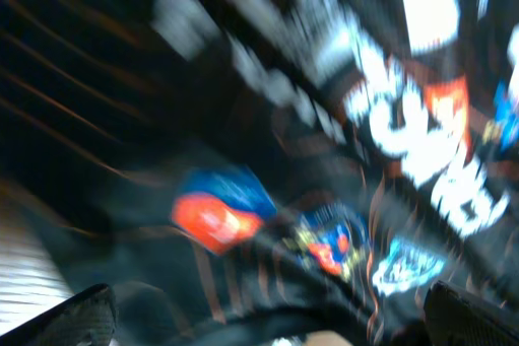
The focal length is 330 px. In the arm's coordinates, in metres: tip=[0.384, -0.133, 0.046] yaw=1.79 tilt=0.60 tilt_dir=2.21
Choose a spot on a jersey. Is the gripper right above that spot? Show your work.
Jersey: pixel (96, 112)
Where the gripper would land: (200, 236)
Offset right in the picture ≈ -0.034 m
Offset up in the picture ≈ 0.053 m
Picture right, in the arm's axes = (cos(yaw), sin(yaw)) = (cos(1.79), sin(1.79)) = (-0.217, 0.976)
Picture up, in the arm's axes = (-sin(yaw), cos(yaw)) = (-0.976, -0.217)
Move = offset right × picture right + offset up × picture up = -0.034 × (-0.217, 0.976) + 0.053 × (-0.976, -0.217) = (-0.044, -0.045) m
Target = tip + move = (0.384, -0.133) + (-0.044, -0.045) = (0.340, -0.178) m
Length of the move = √((-0.044)² + (-0.045)²) = 0.063 m
Lined up (within 0.02 m)? 0.063 ≥ 0.02, so no
